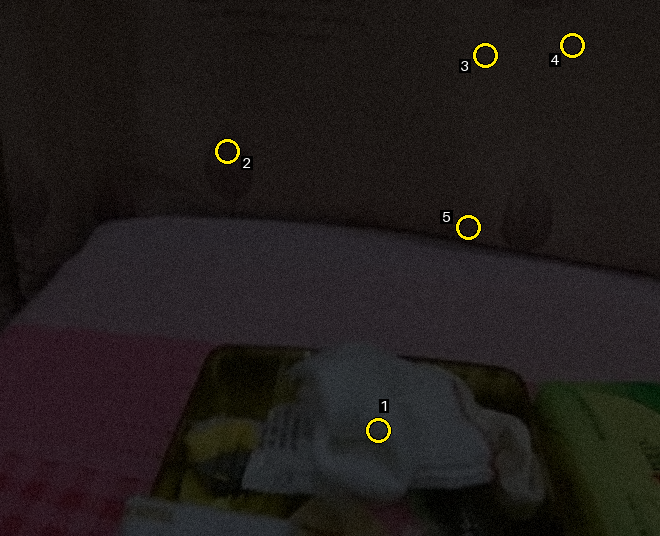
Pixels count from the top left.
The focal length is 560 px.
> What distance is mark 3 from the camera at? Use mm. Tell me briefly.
Looking through the camera, mark 3 is about 457 mm away.
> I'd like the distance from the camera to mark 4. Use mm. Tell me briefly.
In camera coordinates, mark 4 has a depth of 446 mm.
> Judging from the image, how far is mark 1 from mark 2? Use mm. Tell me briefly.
The Euclidean distance from mark 1 to mark 2 measures 417 mm.
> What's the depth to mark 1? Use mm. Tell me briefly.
In camera coordinates, mark 1 has a depth of 182 mm.
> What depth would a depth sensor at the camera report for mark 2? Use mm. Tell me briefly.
Mark 2 has a depth from the camera of 545 mm.
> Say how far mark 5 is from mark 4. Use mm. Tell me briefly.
A string stretched from mark 5 to mark 4 would measure 209 mm.
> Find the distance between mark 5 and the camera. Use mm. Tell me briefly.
The depth of mark 5 is 532 mm.
